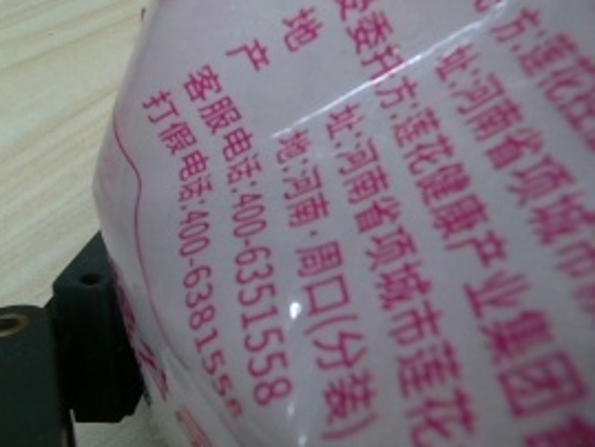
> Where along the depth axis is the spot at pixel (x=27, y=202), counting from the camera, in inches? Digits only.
4.5
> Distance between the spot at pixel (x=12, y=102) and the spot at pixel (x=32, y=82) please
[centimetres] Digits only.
0.8
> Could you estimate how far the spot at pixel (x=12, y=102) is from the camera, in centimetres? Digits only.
13.0
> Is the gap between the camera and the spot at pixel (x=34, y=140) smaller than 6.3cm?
No.
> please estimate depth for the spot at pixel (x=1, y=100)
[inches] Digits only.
5.1
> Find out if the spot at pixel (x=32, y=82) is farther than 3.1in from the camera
Yes.
